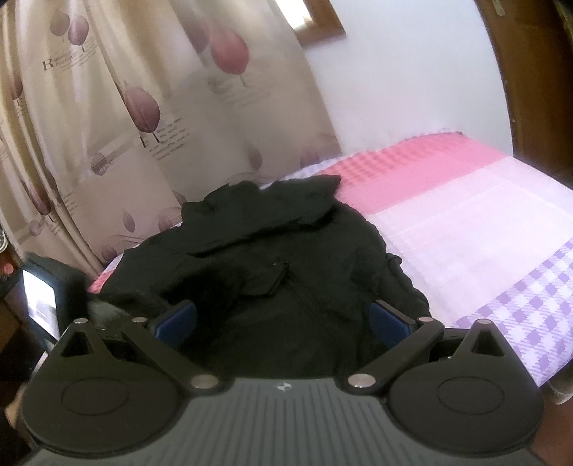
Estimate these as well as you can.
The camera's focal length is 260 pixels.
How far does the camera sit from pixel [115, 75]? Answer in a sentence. It's 52.9 cm away.
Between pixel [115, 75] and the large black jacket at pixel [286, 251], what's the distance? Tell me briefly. Roughly 68.6 cm in a straight line.
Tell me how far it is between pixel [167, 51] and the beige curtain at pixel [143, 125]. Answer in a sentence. It's about 21.5 cm.
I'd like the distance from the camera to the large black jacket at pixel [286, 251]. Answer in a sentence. I'd say 37.3 cm.
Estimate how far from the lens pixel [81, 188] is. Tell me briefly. Looks like 70.2 cm.
